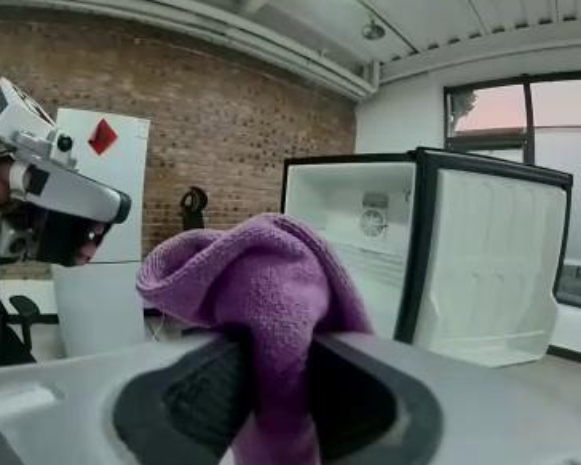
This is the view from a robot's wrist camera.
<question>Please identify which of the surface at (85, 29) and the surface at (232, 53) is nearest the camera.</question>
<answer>the surface at (85, 29)</answer>
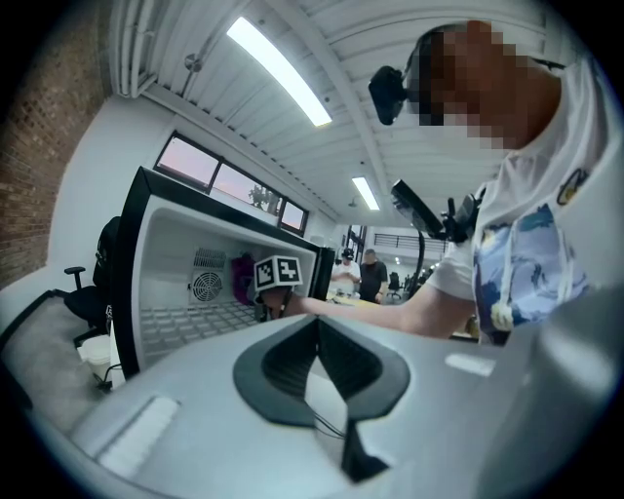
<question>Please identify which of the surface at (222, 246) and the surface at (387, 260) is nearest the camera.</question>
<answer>the surface at (222, 246)</answer>
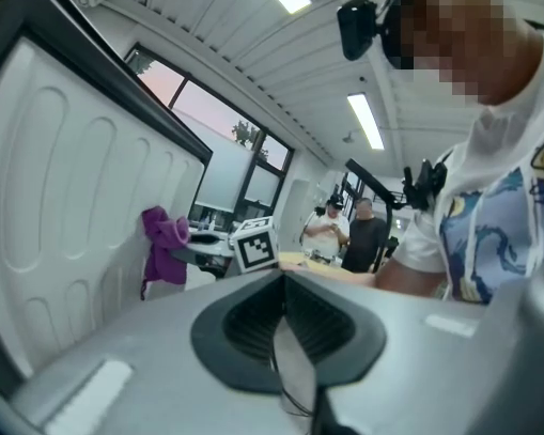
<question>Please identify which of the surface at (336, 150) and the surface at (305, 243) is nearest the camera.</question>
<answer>the surface at (305, 243)</answer>
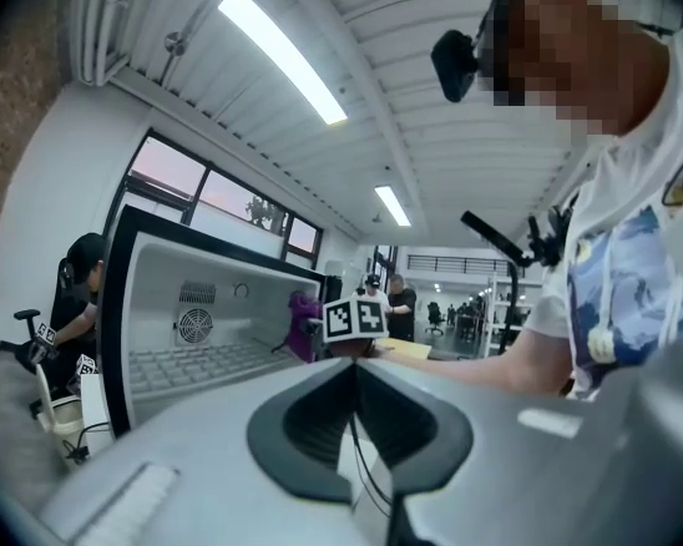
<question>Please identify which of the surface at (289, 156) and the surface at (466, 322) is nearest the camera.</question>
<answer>the surface at (289, 156)</answer>
